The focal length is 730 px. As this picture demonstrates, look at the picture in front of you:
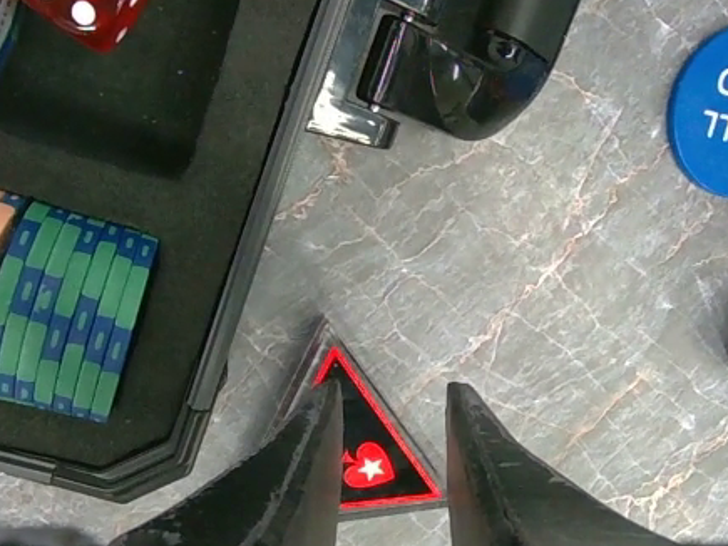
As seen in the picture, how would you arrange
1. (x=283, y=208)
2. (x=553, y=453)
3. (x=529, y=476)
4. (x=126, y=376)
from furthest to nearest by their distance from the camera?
(x=553, y=453) → (x=283, y=208) → (x=126, y=376) → (x=529, y=476)

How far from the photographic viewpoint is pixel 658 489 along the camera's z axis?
231mm

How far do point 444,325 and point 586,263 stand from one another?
0.05 m

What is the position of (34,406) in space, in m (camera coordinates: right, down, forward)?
(-0.062, 0.025, 0.139)

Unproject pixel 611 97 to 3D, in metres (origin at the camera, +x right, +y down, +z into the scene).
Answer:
(0.069, -0.048, 0.199)

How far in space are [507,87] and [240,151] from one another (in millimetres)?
70

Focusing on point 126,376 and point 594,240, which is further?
point 594,240

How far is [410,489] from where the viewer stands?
0.21m

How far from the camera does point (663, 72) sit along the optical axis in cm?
19.9

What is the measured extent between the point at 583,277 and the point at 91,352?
0.456ft

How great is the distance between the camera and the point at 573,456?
0.736 feet

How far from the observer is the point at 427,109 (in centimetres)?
15.9

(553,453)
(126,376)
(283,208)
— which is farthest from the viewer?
(553,453)

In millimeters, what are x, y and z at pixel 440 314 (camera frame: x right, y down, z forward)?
(22, 12, 208)

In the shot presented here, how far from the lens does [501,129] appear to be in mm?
182

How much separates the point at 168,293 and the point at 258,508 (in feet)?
0.24

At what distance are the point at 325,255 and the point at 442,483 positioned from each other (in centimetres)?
7.7

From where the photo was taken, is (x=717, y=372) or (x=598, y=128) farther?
(x=717, y=372)

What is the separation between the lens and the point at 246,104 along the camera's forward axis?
13.8 centimetres

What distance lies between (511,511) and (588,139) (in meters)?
0.14

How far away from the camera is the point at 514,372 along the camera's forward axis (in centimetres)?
21.5

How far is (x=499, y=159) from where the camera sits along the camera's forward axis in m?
0.20

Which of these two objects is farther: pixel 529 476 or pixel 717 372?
pixel 717 372
